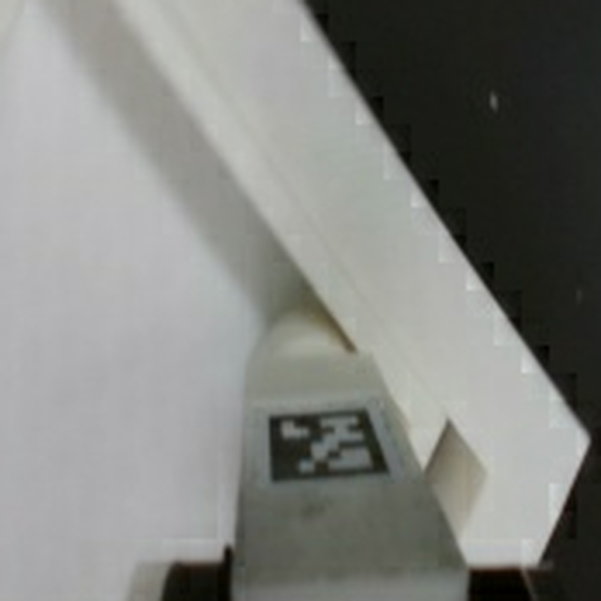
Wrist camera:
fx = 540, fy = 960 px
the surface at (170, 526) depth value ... 162 mm.
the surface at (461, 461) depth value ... 148 mm.
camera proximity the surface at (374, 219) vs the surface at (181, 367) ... The surface at (374, 219).
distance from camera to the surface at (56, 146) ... 151 mm.
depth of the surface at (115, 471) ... 159 mm.
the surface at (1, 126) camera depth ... 150 mm.
